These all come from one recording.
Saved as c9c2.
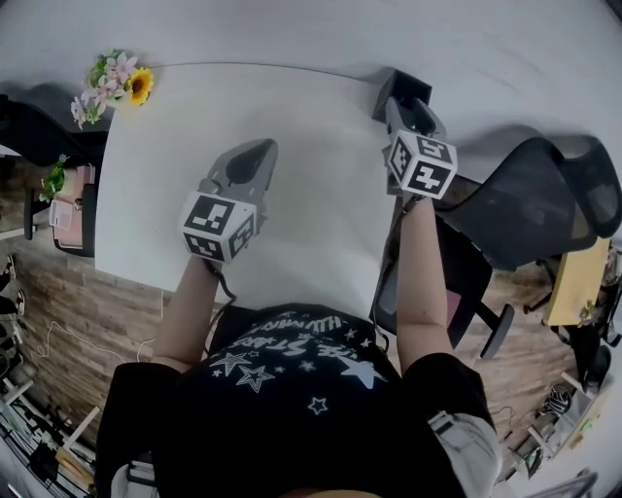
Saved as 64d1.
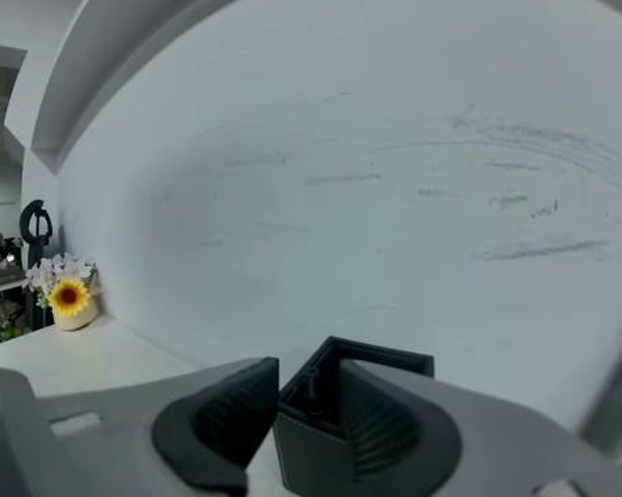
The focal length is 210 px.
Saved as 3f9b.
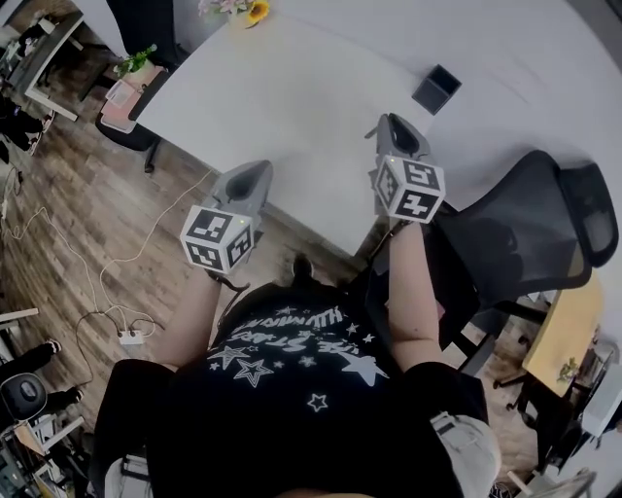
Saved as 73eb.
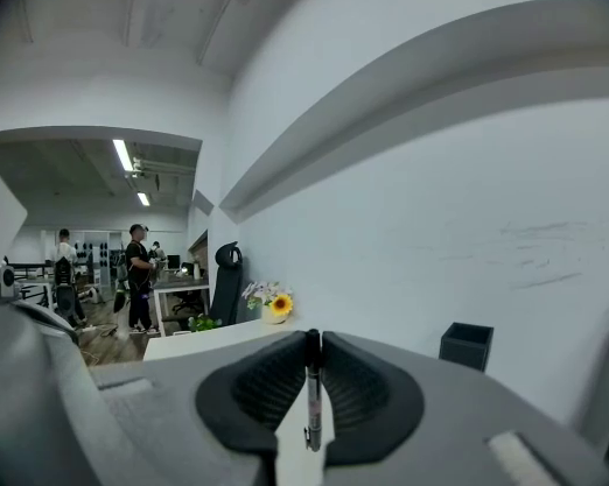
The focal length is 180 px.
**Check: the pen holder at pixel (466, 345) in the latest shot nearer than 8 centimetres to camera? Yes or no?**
no

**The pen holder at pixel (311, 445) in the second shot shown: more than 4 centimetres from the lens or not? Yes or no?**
yes

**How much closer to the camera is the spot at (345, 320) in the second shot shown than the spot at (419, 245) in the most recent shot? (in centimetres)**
18.2 centimetres

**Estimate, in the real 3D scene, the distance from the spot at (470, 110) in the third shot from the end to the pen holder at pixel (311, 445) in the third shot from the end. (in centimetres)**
approx. 27.1 centimetres

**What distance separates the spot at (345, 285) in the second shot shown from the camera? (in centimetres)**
approx. 19.3 centimetres

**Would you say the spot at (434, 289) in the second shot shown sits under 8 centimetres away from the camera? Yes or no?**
no

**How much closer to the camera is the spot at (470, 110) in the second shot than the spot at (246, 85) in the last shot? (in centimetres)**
92.3 centimetres

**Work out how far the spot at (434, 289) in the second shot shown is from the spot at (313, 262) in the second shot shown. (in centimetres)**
approx. 11.4 centimetres

